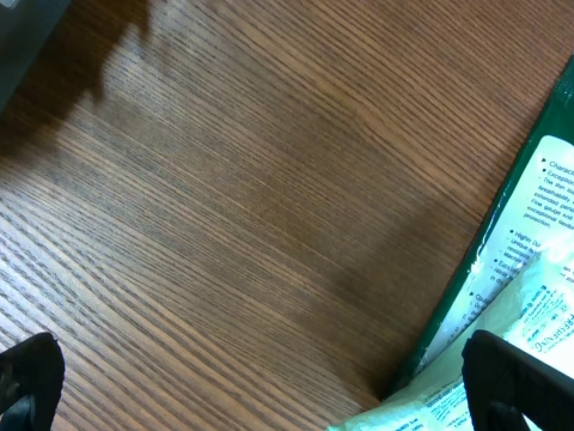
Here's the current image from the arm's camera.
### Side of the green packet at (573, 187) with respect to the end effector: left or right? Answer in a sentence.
With the gripper as reference, the green packet at (573, 187) sits to the right.

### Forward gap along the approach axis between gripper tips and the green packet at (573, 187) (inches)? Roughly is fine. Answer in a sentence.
Along the tool axis, the green packet at (573, 187) sits beyond the tool tip by 4 inches.

